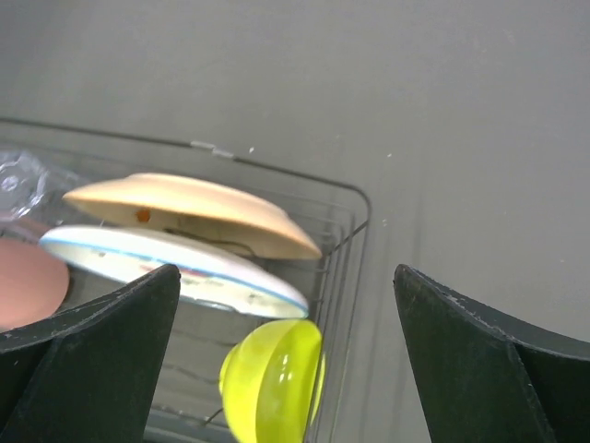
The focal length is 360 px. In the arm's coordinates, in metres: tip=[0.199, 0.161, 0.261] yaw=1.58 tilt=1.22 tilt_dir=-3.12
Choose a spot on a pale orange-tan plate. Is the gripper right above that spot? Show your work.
Pale orange-tan plate: pixel (160, 197)
Where the gripper would land: (292, 304)
Offset right in the picture ≈ -0.076 m
Offset up in the picture ≈ 0.054 m
Picture right, in the arm's axes = (cos(yaw), sin(yaw)) = (cos(1.58), sin(1.58)) = (-0.009, 1.000)
Picture up, in the arm's axes = (-sin(yaw), cos(yaw)) = (-1.000, -0.009)
Move = offset right * picture right + offset up * picture up = -0.076 * (-0.009, 1.000) + 0.054 * (-1.000, -0.009) = (-0.053, -0.076) m
Target = tip + move = (0.199, 0.161) + (-0.053, -0.076) = (0.146, 0.085) m
Length of the move = sqrt((-0.053)^2 + (-0.076)^2) = 0.093 m
Lined up (within 0.02 m)? 0.093 >= 0.02, so no
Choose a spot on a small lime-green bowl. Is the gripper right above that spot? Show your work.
Small lime-green bowl: pixel (261, 366)
Where the gripper would land: (292, 304)
Offset right in the picture ≈ -0.024 m
Offset up in the picture ≈ -0.040 m
Picture right, in the arm's axes = (cos(yaw), sin(yaw)) = (cos(1.58), sin(1.58)) = (-0.009, 1.000)
Picture up, in the arm's axes = (-sin(yaw), cos(yaw)) = (-1.000, -0.009)
Move = offset right * picture right + offset up * picture up = -0.024 * (-0.009, 1.000) + (-0.040) * (-1.000, -0.009) = (0.040, -0.024) m
Target = tip + move = (0.199, 0.161) + (0.040, -0.024) = (0.239, 0.137) m
Length of the move = sqrt(0.040^2 + (-0.024)^2) = 0.047 m
Lined up (within 0.02 m)? 0.047 >= 0.02, so no
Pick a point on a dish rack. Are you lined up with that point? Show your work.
Dish rack: pixel (330, 209)
Where the gripper would land: (292, 304)
Offset right in the picture ≈ 0.039 m
Offset up in the picture ≈ 0.128 m
Picture right, in the arm's axes = (cos(yaw), sin(yaw)) = (cos(1.58), sin(1.58)) = (-0.009, 1.000)
Picture up, in the arm's axes = (-sin(yaw), cos(yaw)) = (-1.000, -0.009)
Move = offset right * picture right + offset up * picture up = 0.039 * (-0.009, 1.000) + 0.128 * (-1.000, -0.009) = (-0.128, 0.038) m
Target = tip + move = (0.199, 0.161) + (-0.128, 0.038) = (0.071, 0.199) m
Length of the move = sqrt((-0.128)^2 + 0.038^2) = 0.134 m
Lined up (within 0.02 m)? 0.134 >= 0.02, so no
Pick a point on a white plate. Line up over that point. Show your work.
White plate: pixel (244, 281)
Where the gripper would land: (292, 304)
Offset right in the picture ≈ -0.027 m
Offset up in the picture ≈ 0.009 m
Picture right, in the arm's axes = (cos(yaw), sin(yaw)) = (cos(1.58), sin(1.58)) = (-0.009, 1.000)
Picture up, in the arm's axes = (-sin(yaw), cos(yaw)) = (-1.000, -0.009)
Move = offset right * picture right + offset up * picture up = -0.027 * (-0.009, 1.000) + 0.009 * (-1.000, -0.009) = (-0.009, -0.027) m
Target = tip + move = (0.199, 0.161) + (-0.009, -0.027) = (0.190, 0.134) m
Length of the move = sqrt((-0.009)^2 + (-0.027)^2) = 0.028 m
Lined up before moving (within 0.02 m)? 0.028 >= 0.02, so no
